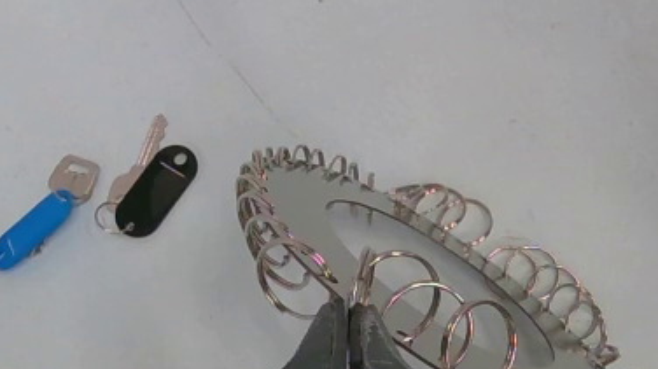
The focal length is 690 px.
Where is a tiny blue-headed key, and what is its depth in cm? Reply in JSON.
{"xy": [72, 182], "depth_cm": 32.3}
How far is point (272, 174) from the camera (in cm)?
30.8
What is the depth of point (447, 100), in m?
0.313
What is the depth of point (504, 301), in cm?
27.5
